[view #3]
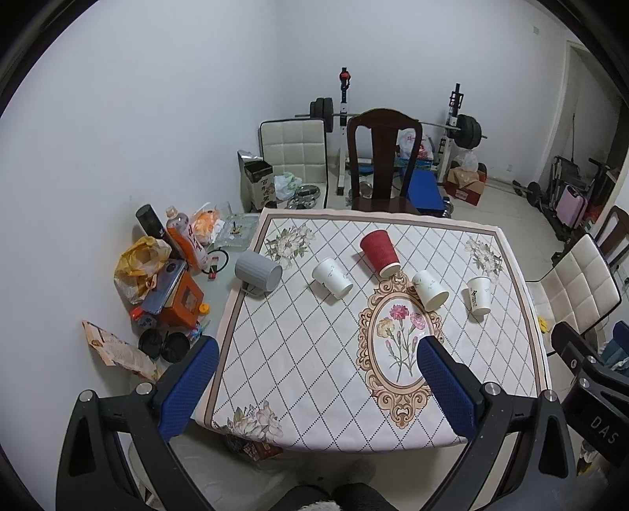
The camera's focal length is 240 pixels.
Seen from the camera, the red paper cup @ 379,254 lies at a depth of 614 millimeters.
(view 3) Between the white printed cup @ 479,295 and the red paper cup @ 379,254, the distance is 294 millimeters.
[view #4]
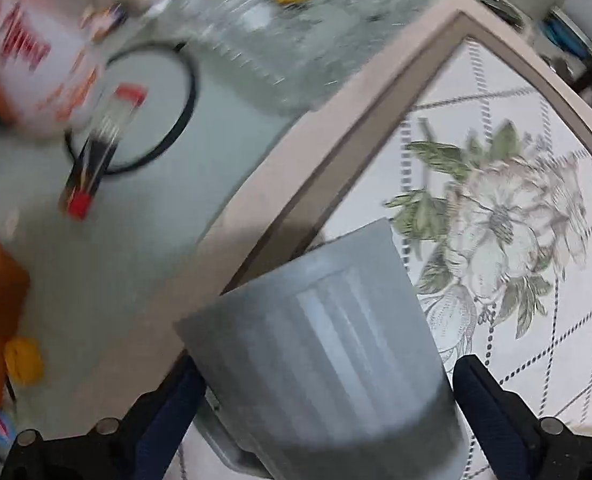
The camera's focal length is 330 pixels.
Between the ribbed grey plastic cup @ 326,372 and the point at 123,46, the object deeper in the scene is the point at 123,46.
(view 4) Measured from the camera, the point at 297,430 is 79 millimeters away.
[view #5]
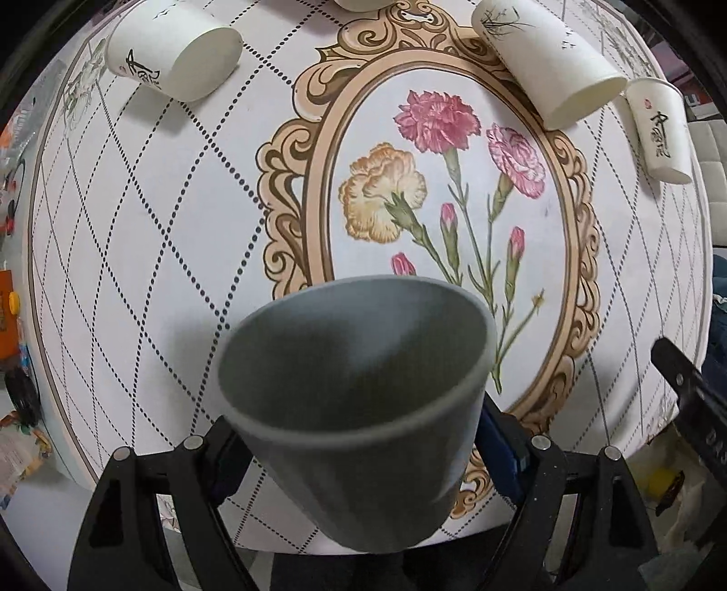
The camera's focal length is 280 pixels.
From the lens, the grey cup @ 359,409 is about 117 millimeters away.
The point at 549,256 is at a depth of 143 millimeters.
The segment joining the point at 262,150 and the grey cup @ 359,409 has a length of 142 millimeters.
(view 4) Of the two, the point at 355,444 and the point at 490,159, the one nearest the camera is the point at 355,444.
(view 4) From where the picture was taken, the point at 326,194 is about 164 millimeters away.
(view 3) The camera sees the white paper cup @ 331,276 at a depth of 585 millimeters.
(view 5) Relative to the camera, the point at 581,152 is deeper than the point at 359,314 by 22 millimeters.
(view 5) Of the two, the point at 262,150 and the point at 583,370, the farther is the point at 583,370.
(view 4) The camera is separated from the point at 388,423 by 78 millimeters.
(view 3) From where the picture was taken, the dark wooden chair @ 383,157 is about 1228 millimeters away.
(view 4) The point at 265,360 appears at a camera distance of 79 millimeters.
